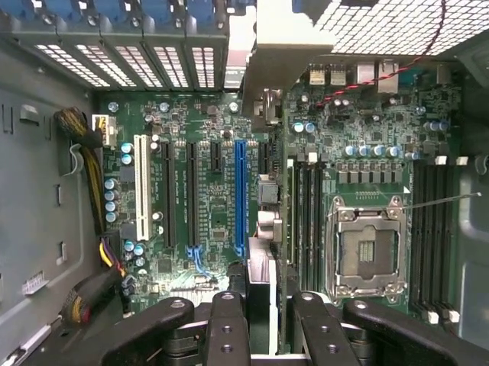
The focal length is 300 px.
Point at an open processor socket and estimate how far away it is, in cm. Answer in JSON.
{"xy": [367, 247], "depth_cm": 27.4}
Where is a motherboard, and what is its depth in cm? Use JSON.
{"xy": [199, 114], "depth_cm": 25.7}
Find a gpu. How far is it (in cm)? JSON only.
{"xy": [259, 290], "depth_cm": 11.8}
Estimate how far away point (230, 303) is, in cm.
10.4
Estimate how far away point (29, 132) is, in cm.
16.7
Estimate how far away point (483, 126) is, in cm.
25.7
